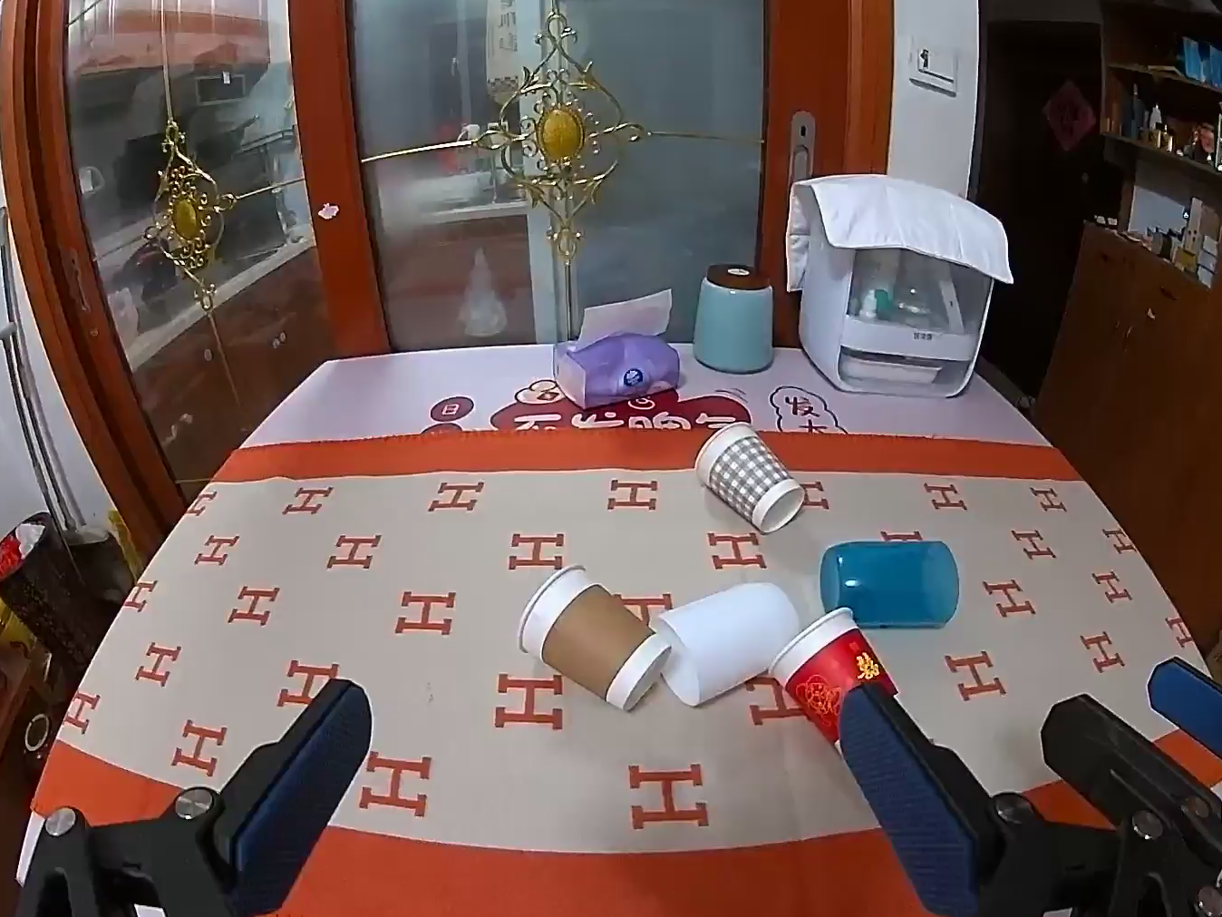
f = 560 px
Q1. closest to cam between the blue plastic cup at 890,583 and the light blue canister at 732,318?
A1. The blue plastic cup.

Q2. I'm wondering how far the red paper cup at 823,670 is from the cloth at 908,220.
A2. 56.4 cm.

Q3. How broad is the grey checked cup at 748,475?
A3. 6.2 cm.

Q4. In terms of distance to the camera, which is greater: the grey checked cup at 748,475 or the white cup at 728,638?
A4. The grey checked cup.

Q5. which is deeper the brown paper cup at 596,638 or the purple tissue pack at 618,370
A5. The purple tissue pack.

